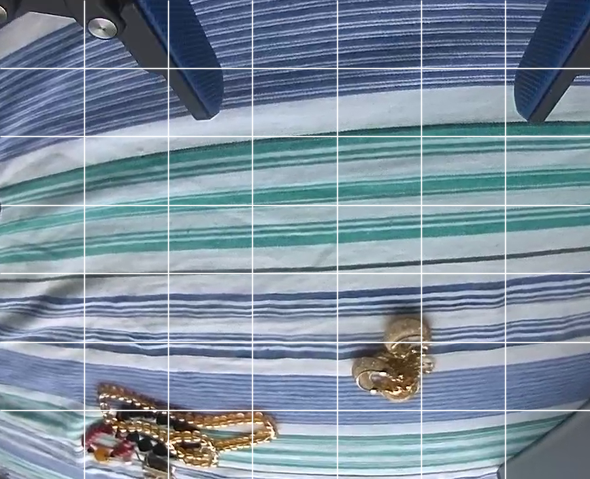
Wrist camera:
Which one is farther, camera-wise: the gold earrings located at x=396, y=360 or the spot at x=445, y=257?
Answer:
The gold earrings located at x=396, y=360
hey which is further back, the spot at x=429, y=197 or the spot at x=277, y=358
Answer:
The spot at x=277, y=358
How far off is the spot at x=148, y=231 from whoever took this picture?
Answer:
19cm
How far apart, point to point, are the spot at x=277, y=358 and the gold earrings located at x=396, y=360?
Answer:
6cm
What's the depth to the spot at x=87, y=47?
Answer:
15cm
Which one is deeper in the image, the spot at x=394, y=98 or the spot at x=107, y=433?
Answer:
The spot at x=107, y=433
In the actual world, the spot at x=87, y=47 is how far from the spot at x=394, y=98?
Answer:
13cm
